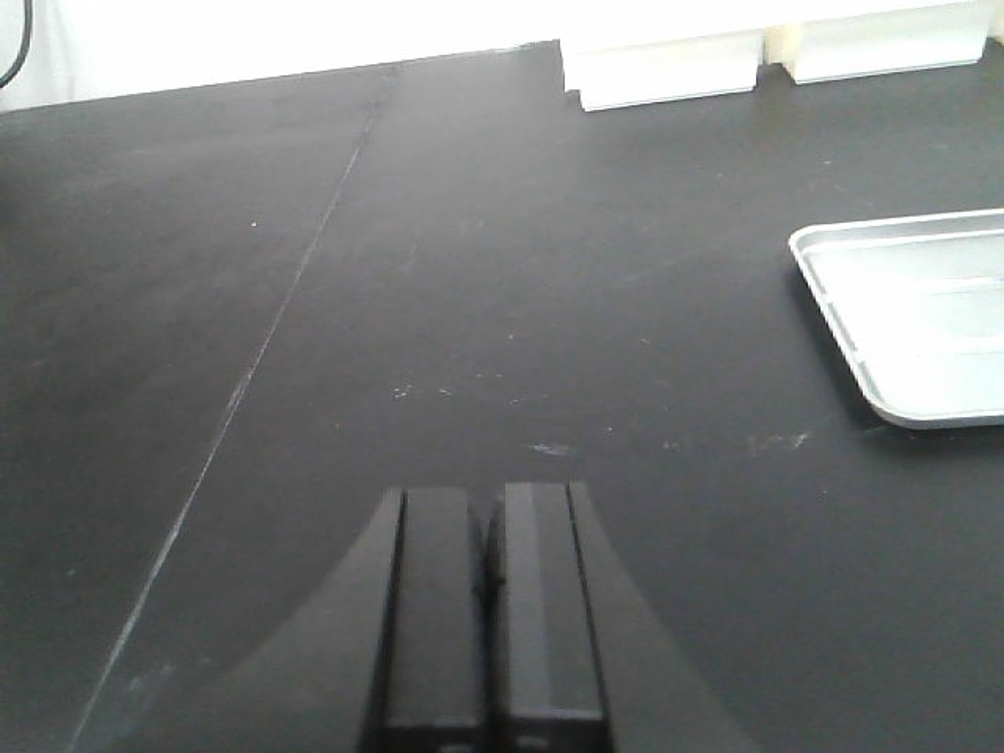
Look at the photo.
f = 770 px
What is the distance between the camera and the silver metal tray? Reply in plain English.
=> Relative to the camera, the silver metal tray sits at a depth of 33.7 cm.
